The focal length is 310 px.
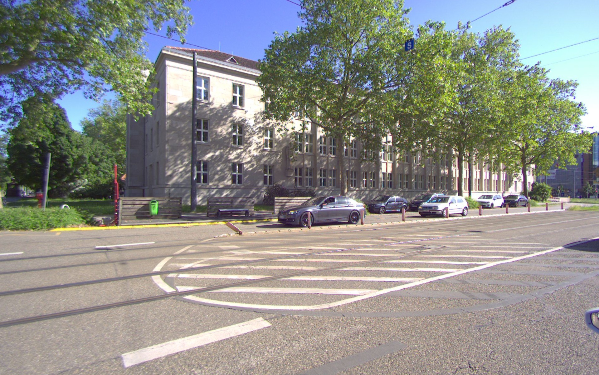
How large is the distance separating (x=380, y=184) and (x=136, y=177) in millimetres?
29085

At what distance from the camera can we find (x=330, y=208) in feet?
49.5

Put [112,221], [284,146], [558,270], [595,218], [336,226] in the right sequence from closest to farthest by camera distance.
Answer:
[558,270] < [336,226] < [112,221] < [595,218] < [284,146]

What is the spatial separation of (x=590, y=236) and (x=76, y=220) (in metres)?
20.5

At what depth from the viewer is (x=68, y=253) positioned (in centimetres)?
767

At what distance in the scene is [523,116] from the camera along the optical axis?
26.8 m

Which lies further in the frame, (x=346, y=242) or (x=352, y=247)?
(x=346, y=242)

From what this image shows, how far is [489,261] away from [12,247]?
41.3 feet

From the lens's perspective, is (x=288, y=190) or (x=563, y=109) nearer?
(x=288, y=190)

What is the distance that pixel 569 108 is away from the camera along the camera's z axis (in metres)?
38.2

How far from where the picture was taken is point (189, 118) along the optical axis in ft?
85.0

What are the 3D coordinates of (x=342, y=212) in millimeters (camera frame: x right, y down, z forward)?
(2050, 1067, 15455)

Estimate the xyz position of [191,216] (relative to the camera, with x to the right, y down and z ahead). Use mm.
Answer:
(-6196, 1457, 17266)

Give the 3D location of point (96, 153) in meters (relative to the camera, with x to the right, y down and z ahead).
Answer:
(-37.46, -6.26, 56.04)

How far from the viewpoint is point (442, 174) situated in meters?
47.8

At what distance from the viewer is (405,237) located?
10171 millimetres

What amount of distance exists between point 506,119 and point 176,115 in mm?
28231

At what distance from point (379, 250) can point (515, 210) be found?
2143 centimetres

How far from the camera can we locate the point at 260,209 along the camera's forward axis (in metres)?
23.8

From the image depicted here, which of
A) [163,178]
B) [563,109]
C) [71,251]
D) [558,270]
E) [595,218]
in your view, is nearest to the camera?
[558,270]

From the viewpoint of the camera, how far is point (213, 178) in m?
27.1

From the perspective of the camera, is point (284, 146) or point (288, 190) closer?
point (288, 190)

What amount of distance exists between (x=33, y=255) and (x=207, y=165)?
64.9 feet
